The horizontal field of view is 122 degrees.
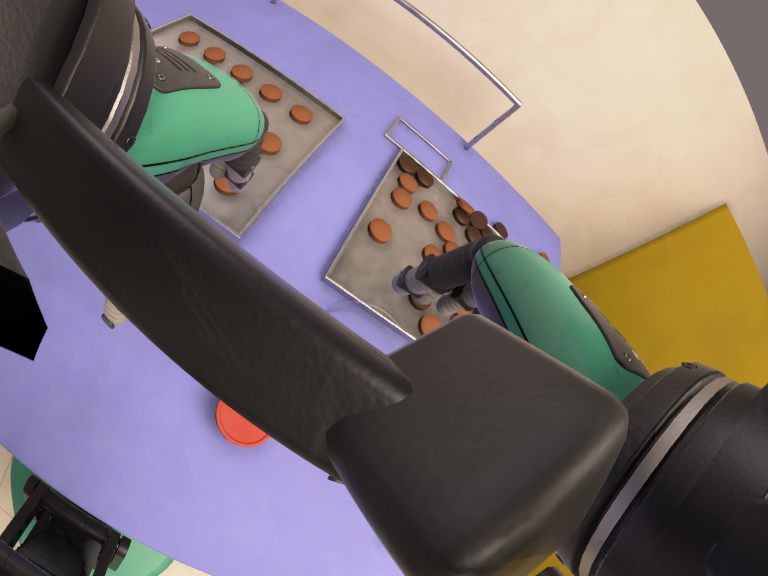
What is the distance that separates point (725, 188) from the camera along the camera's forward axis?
1.044 metres

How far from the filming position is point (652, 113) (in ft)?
3.309

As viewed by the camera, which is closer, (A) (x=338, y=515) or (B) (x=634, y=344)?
(A) (x=338, y=515)

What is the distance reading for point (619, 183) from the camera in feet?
4.264

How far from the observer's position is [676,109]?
0.943m

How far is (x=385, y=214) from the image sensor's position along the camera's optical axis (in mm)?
860

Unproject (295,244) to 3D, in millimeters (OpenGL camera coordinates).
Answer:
(-176, 86, -698)

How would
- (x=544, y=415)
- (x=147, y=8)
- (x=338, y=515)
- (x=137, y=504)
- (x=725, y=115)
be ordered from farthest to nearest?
(x=725, y=115)
(x=147, y=8)
(x=338, y=515)
(x=137, y=504)
(x=544, y=415)

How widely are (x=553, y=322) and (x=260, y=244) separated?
0.639m

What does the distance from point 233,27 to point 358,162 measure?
60.1 centimetres

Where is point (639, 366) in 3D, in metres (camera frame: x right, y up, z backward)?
(0.067, -0.020, -0.076)

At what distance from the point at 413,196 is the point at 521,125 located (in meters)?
0.729

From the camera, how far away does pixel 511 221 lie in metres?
1.220

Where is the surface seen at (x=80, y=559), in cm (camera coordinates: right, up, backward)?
(-60.6, -54.2, -38.4)

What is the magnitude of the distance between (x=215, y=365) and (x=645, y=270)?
1835 mm

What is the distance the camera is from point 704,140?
96.3 centimetres

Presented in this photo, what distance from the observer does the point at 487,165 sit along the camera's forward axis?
1278mm

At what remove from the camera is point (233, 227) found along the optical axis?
626 millimetres

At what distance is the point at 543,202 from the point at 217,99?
168.1 centimetres

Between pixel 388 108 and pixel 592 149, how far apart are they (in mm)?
869

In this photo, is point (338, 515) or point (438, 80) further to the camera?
point (438, 80)

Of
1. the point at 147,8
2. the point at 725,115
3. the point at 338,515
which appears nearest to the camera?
the point at 338,515

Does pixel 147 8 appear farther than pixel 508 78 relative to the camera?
No
